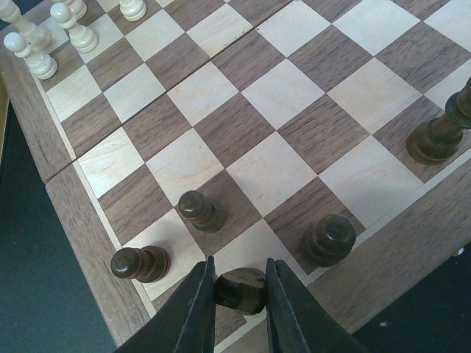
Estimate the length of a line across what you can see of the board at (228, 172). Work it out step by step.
Real size ≈ 20.2 cm
Edge pixels: (47, 172), (464, 172)
Size in the image = 464 − 47 = 417 px
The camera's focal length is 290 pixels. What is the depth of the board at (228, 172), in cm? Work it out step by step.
Distance = focal length × real size ÷ size in the image = 290 × 20.2 ÷ 417 = 14.0 cm
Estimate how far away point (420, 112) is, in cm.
12.7
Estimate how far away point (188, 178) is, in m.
0.140
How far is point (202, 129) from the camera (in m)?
0.147
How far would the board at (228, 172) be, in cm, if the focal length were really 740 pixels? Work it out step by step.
Distance = focal length × real size ÷ size in the image = 740 × 20.2 ÷ 417 = 35.8 cm
